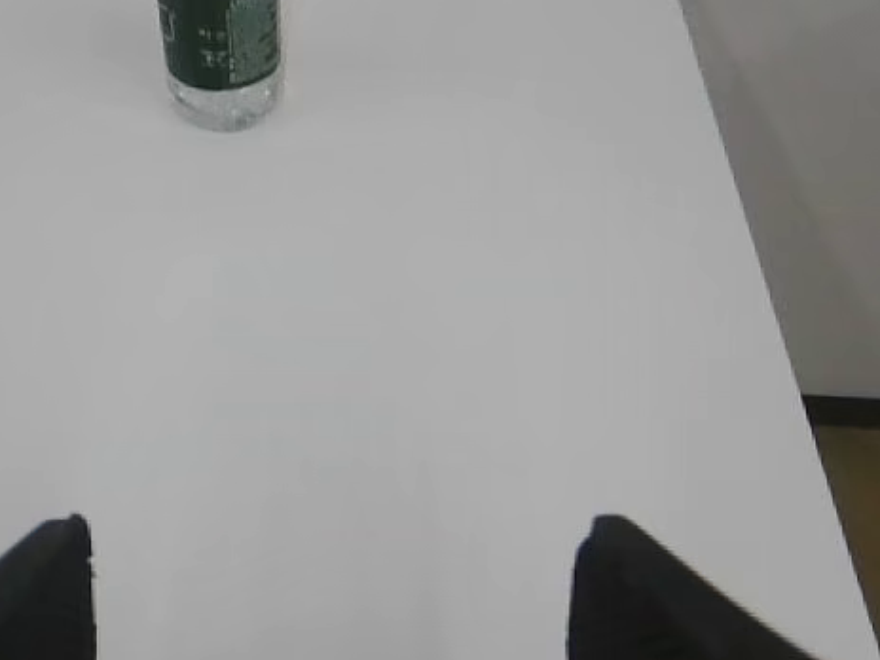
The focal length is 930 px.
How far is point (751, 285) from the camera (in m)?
0.459
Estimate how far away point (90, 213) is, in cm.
46.3
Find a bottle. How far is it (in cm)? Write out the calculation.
Pixel: (217, 31)
Endpoints: (159, 34), (279, 29)
Apparent size = sqrt((279 - 159)^2 + (34 - 29)^2) = 120 px
Real size: about 6.0 cm
Distance from the camera = focal length * real size / apparent size = 930 * 6.0 / 120 = 46.5 cm
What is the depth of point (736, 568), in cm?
37.1
